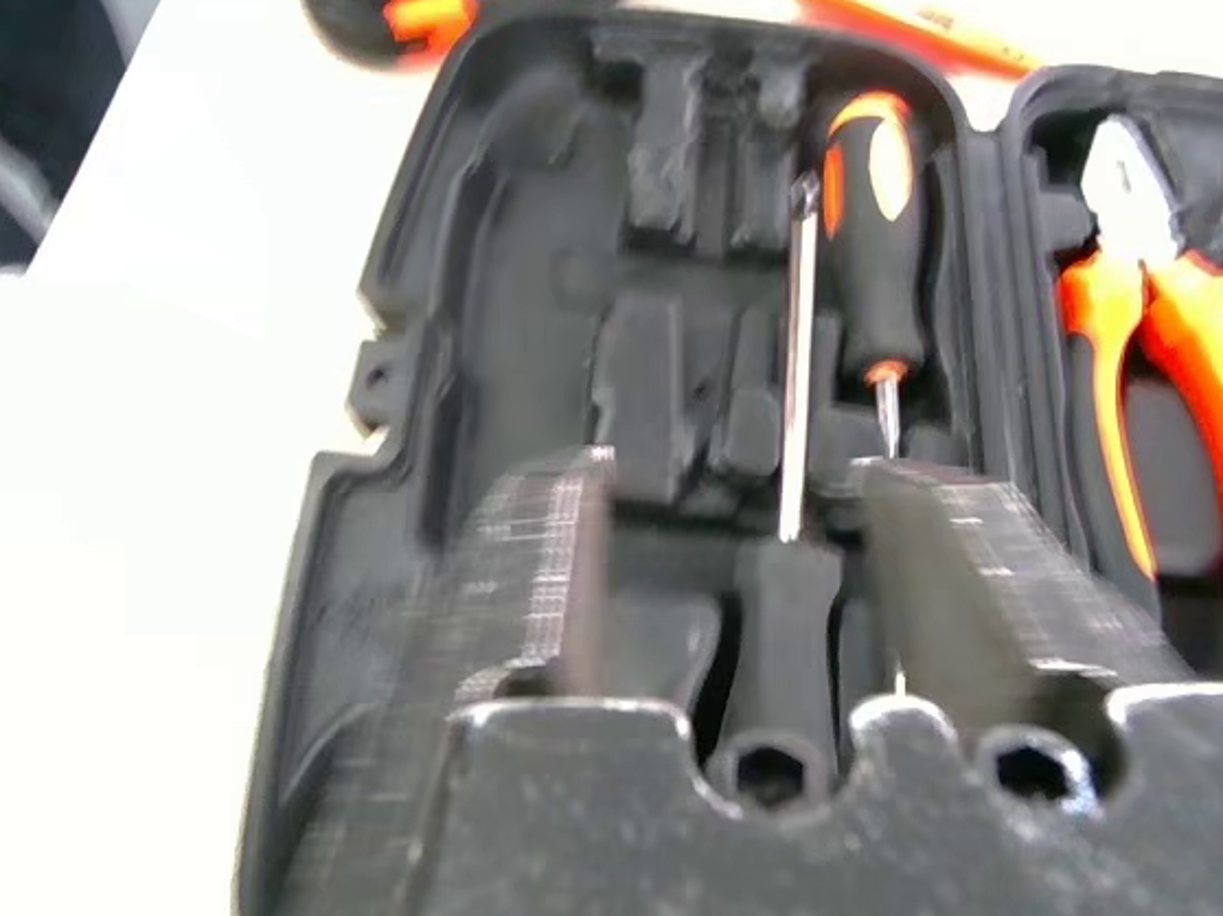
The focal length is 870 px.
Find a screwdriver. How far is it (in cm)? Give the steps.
Pixel: (869, 163)
Endpoints: (833, 276), (916, 273)
Size in the image = sqrt((916 - 833)**2 + (276 - 273)**2) = 83 px
True size ~ 1.9 cm
Depth = focal length * true size / size in the image = 870 * 1.9 / 83 = 19.9 cm
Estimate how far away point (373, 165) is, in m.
0.240
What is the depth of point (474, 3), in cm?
24.9
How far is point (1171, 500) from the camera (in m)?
0.191
